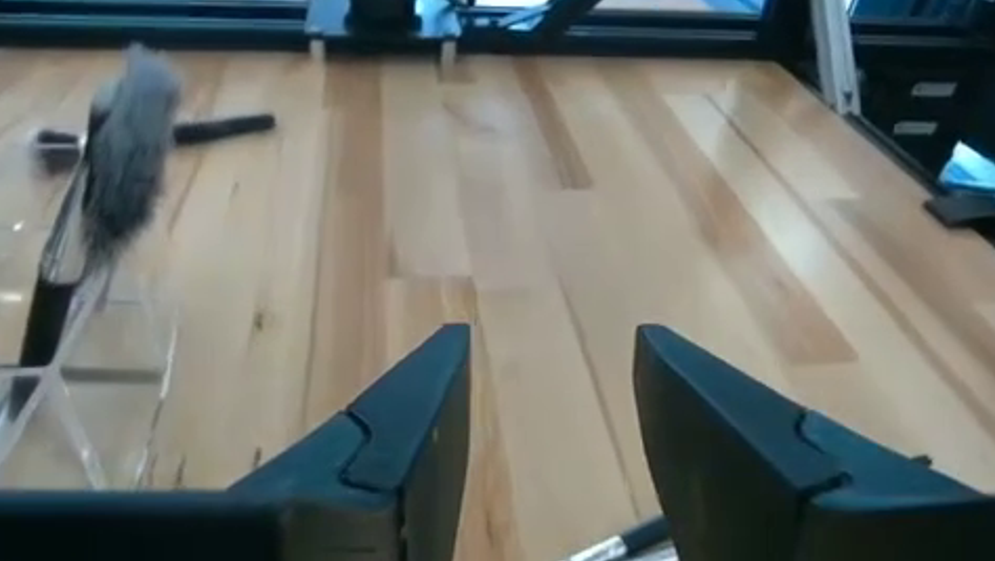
Operator: Looking at this picture, how long is the fluffy grey-headed brush @ (135,108) in cm? Round it.
Robot: 7 cm.
Operator: What depth would a depth sensor at the camera report for the fluffy grey-headed brush @ (135,108) in cm? Round it.
Robot: 20 cm.
